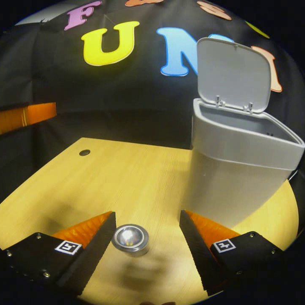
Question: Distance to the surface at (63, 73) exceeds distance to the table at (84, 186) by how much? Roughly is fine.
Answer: 10 cm

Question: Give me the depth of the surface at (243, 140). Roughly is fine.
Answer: 12 cm

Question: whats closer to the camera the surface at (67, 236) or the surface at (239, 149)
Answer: the surface at (67, 236)

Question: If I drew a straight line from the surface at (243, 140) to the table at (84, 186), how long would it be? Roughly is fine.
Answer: 42 cm

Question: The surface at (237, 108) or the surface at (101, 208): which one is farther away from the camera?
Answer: the surface at (101, 208)

